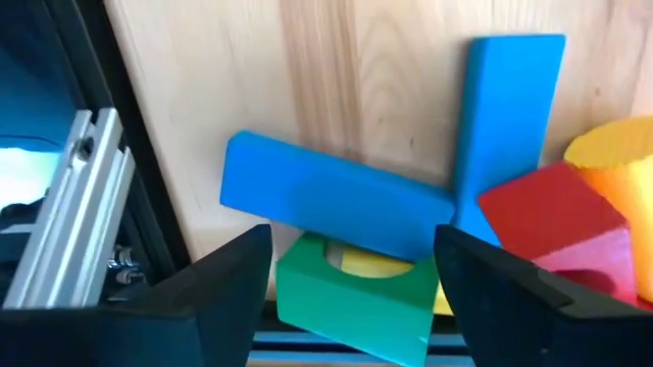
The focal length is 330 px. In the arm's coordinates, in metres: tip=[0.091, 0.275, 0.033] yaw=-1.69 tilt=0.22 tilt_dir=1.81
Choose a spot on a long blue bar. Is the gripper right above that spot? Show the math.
Long blue bar: pixel (332, 209)
Going straight down, the gripper lands at: (363, 210)
Offset right in the picture ≈ -0.012 m
Offset up in the picture ≈ 0.000 m
Picture right, in the arm's axes = (cos(yaw), sin(yaw)) = (cos(-1.69), sin(-1.69)) = (-0.119, -0.993)
Picture up, in the arm's axes = (-sin(yaw), cos(yaw)) = (0.993, -0.119)
Move = offset right * picture right + offset up * picture up = -0.012 * (-0.119, -0.993) + 0.000 * (0.993, -0.119) = (0.001, 0.012) m
Target = tip + move = (0.091, 0.275) + (0.001, 0.012) = (0.092, 0.287) m
Length of the move = sqrt(0.001^2 + 0.012^2) = 0.012 m
Lined up (within 0.02 m)? 0.012 < 0.02, so yes
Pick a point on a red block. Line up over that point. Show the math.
Red block: pixel (555, 229)
Going straight down, the gripper lands at: (363, 210)
Offset right in the picture ≈ 0.056 m
Offset up in the picture ≈ 0.011 m (as if seen from straight overhead; perspective puts the point's pixel below the landing spot)
Picture right, in the arm's axes = (cos(yaw), sin(yaw)) = (cos(-1.69), sin(-1.69)) = (-0.119, -0.993)
Picture up, in the arm's axes = (-sin(yaw), cos(yaw)) = (0.993, -0.119)
Move = offset right * picture right + offset up * picture up = 0.056 * (-0.119, -0.993) + 0.011 * (0.993, -0.119) = (0.004, -0.057) m
Target = tip + move = (0.091, 0.275) + (0.004, -0.057) = (0.095, 0.218) m
Length of the move = sqrt(0.004^2 + (-0.057)^2) = 0.057 m
Lined up already (within 0.02 m)? 0.057 >= 0.02, so no
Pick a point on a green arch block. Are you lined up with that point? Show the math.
Green arch block: pixel (357, 295)
Going straight down, the gripper lands at: (363, 210)
Offset right in the picture ≈ 0.001 m
Offset up in the picture ≈ -0.023 m
Picture right, in the arm's axes = (cos(yaw), sin(yaw)) = (cos(-1.69), sin(-1.69)) = (-0.119, -0.993)
Picture up, in the arm's axes = (-sin(yaw), cos(yaw)) = (0.993, -0.119)
Move = offset right * picture right + offset up * picture up = 0.001 * (-0.119, -0.993) + (-0.023) * (0.993, -0.119) = (-0.023, 0.002) m
Target = tip + move = (0.091, 0.275) + (-0.023, 0.002) = (0.068, 0.277) m
Length of the move = sqrt((-0.023)^2 + 0.002^2) = 0.023 m
Lined up (within 0.02 m)? 0.023 >= 0.02, so no
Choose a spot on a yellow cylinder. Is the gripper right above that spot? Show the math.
Yellow cylinder: pixel (617, 168)
Going straight down, the gripper lands at: (363, 210)
Offset right in the picture ≈ 0.074 m
Offset up in the picture ≈ 0.026 m
Picture right, in the arm's axes = (cos(yaw), sin(yaw)) = (cos(-1.69), sin(-1.69)) = (-0.119, -0.993)
Picture up, in the arm's axes = (-sin(yaw), cos(yaw)) = (0.993, -0.119)
Move = offset right * picture right + offset up * picture up = 0.074 * (-0.119, -0.993) + 0.026 * (0.993, -0.119) = (0.017, -0.077) m
Target = tip + move = (0.091, 0.275) + (0.017, -0.077) = (0.108, 0.198) m
Length of the move = sqrt(0.017^2 + (-0.077)^2) = 0.079 m
Lined up (within 0.02 m)? 0.079 >= 0.02, so no
